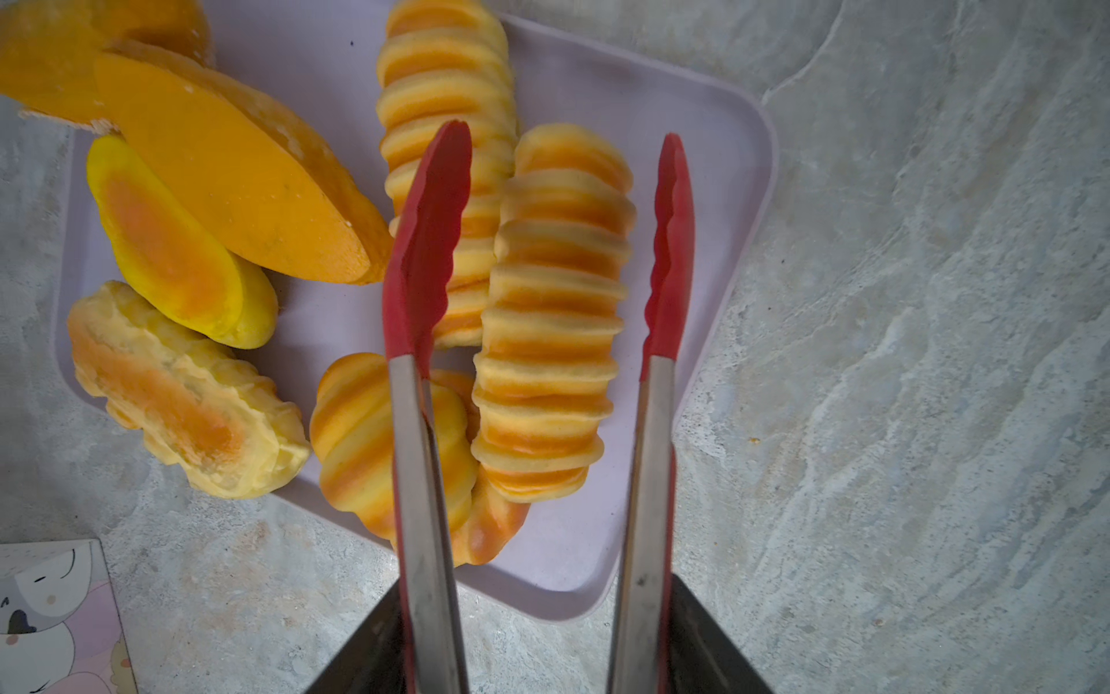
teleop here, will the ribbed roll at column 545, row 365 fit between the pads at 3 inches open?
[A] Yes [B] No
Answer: [A] Yes
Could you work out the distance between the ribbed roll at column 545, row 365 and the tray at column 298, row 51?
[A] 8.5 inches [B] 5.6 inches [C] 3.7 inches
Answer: [A] 8.5 inches
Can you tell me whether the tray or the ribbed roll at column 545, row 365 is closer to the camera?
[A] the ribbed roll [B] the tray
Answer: [A] the ribbed roll
